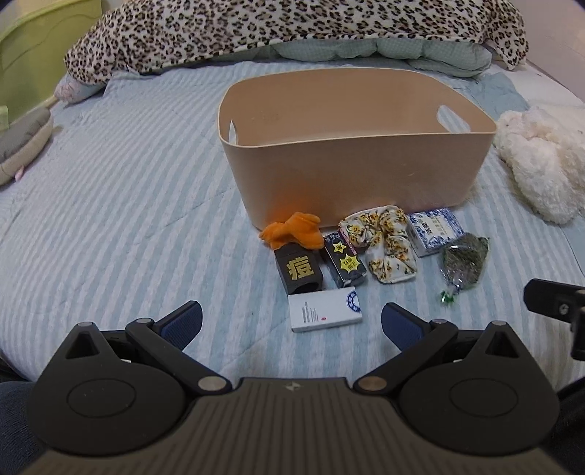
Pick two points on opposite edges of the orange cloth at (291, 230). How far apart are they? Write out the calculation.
True span ≈ 5.7 cm
Edge pixels: (261, 231), (320, 230)
Span in the image = √((320 − 261)² + (231 − 230)²) = 59 px
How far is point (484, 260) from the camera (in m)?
0.235
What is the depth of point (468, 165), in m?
0.234
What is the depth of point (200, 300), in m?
0.242
